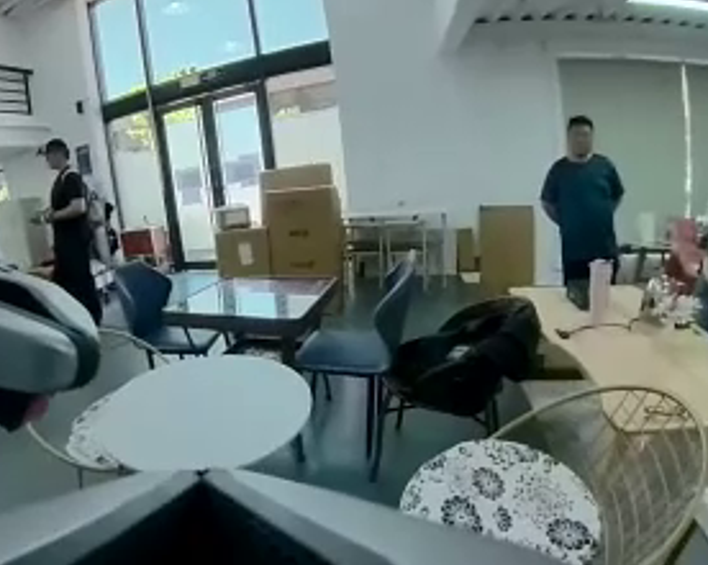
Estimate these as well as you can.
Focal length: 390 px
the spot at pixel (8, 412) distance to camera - 0.12 m
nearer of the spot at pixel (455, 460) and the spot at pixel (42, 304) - the spot at pixel (42, 304)
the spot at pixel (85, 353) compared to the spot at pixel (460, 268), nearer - the spot at pixel (85, 353)
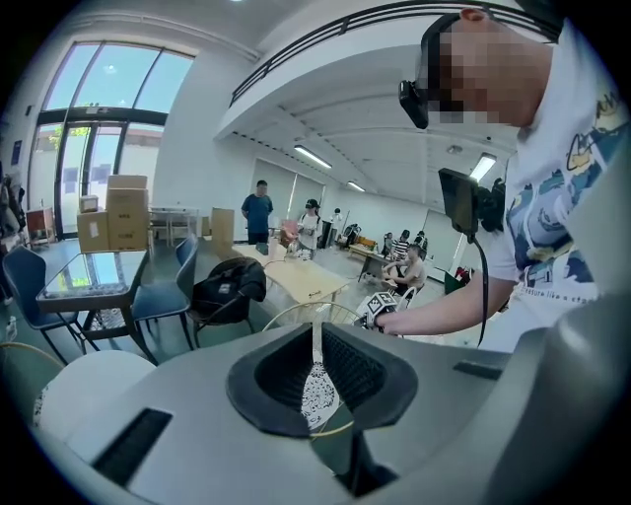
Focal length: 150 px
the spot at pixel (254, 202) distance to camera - 2.50 m
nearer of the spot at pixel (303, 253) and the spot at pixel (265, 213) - the spot at pixel (303, 253)
